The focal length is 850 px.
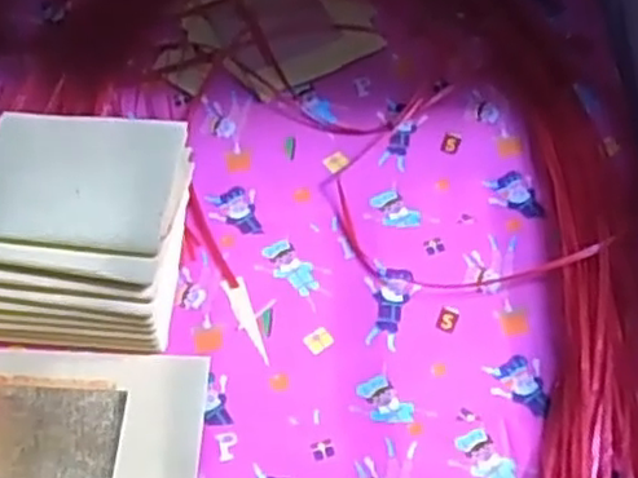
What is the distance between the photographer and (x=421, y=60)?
838mm

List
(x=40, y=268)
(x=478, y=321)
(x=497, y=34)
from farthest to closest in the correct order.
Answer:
(x=497, y=34) > (x=478, y=321) > (x=40, y=268)

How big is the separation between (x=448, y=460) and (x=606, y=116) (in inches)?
14.25

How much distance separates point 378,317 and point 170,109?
0.942 ft

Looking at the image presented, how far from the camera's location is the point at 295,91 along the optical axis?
2.689ft

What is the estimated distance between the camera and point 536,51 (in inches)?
32.67

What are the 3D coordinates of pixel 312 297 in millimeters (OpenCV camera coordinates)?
(-6, 49, 713)

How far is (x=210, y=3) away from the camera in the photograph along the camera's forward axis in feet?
2.815

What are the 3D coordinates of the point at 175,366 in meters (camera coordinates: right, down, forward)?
(-0.116, 0.103, 0.677)

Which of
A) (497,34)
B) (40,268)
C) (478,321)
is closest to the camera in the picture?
(40,268)

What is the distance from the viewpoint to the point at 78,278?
0.629 meters

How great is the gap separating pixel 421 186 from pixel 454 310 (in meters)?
0.124

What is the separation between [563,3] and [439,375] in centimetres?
42.8

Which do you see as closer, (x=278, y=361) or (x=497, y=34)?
(x=278, y=361)

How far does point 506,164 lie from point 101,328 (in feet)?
1.266

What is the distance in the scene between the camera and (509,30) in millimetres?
849

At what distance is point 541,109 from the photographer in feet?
2.609

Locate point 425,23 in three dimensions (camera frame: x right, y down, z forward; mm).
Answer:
(106, -215, 861)

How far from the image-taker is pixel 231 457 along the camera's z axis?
637mm

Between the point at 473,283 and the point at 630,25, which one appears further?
the point at 630,25

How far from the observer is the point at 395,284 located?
719 mm

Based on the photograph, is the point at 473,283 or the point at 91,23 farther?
the point at 91,23

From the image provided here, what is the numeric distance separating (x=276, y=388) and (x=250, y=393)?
21mm
